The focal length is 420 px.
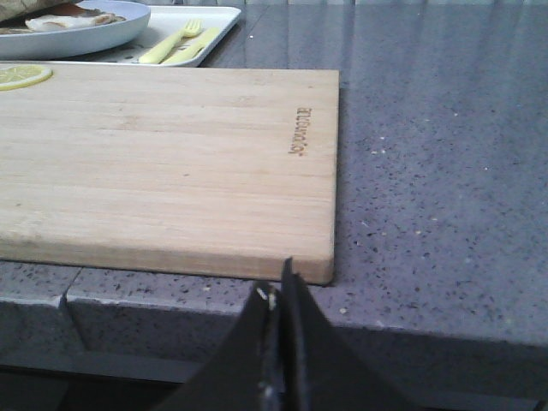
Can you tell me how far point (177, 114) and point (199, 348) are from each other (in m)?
0.175

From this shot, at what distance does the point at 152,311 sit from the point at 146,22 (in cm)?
40.5

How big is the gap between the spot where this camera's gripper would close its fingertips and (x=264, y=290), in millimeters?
16

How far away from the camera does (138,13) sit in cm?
54.8

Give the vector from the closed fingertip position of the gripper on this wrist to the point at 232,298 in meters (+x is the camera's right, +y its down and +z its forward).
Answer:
(-0.020, 0.012, 0.064)

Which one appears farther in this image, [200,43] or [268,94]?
[200,43]

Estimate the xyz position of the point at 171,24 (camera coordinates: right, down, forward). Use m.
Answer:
(-0.136, -0.234, 0.581)

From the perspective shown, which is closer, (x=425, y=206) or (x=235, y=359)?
(x=235, y=359)

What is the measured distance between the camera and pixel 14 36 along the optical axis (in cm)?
39.4

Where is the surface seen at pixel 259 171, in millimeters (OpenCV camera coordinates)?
(-6, -13, 236)

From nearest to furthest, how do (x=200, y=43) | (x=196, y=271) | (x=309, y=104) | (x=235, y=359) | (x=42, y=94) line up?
(x=235, y=359)
(x=196, y=271)
(x=309, y=104)
(x=42, y=94)
(x=200, y=43)

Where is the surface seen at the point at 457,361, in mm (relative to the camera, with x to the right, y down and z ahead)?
(74, 66, 170)

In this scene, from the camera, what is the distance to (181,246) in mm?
188

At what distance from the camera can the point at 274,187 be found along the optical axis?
223 mm

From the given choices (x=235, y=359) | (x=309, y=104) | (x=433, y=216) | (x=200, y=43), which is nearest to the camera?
(x=235, y=359)

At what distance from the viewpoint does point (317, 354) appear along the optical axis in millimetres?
76

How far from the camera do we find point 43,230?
0.199 metres

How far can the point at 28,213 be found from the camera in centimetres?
21.0

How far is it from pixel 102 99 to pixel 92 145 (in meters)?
0.078

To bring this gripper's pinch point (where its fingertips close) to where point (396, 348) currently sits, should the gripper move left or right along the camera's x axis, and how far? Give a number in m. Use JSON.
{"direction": "right", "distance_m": 0.048}

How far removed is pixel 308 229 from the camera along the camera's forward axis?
0.639 ft

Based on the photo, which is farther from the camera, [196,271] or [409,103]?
[409,103]

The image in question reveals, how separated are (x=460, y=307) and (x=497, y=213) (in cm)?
7.6

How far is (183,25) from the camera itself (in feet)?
1.782

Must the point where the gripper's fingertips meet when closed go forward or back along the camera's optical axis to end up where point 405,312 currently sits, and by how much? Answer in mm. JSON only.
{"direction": "forward", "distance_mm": 57}

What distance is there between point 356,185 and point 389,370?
4.28 inches

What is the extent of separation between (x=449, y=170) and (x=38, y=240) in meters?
0.231
